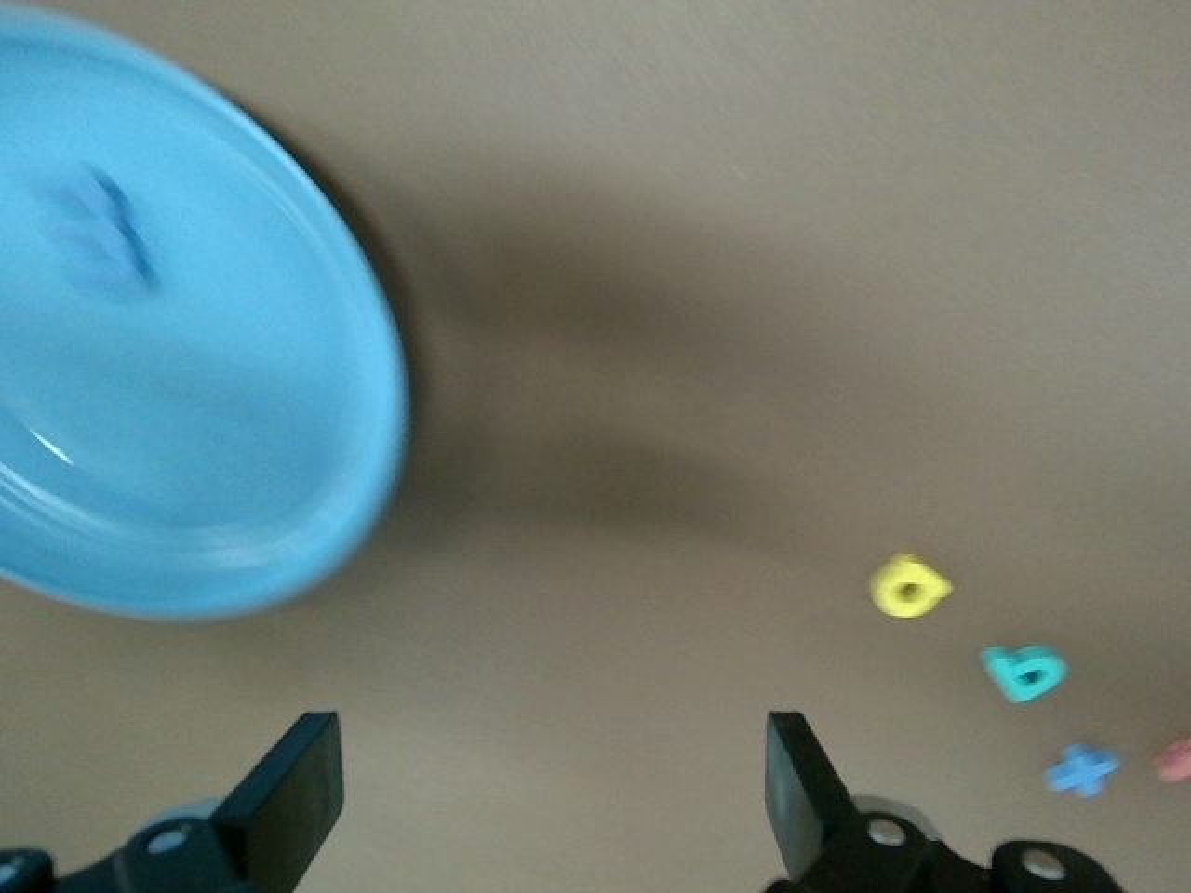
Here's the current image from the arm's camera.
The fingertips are 13 cm off the table.
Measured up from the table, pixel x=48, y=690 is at 0 cm.
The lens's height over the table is 25 cm.
